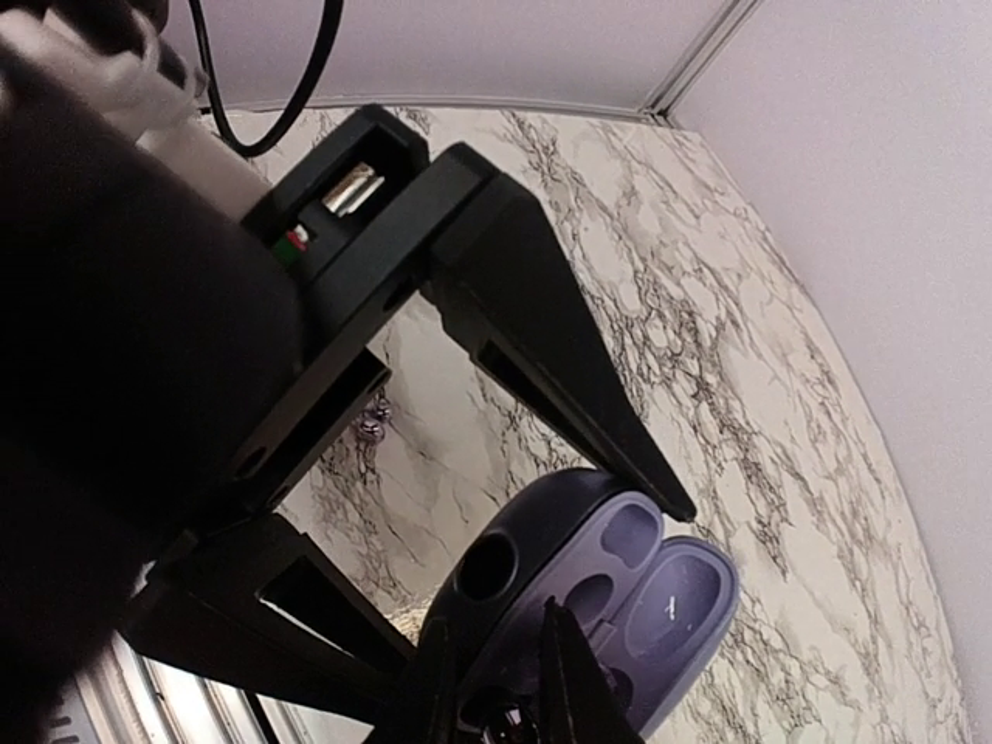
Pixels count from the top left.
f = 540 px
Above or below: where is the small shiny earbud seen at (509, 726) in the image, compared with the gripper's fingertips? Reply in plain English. The small shiny earbud seen at (509, 726) appears below the gripper's fingertips in the image.
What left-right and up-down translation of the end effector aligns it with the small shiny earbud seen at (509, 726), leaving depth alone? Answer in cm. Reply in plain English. About 0.4 cm right and 1.6 cm down.
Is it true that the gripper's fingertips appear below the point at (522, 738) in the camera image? No.
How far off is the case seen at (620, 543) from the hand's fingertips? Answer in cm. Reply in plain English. I estimate 3.3 cm.
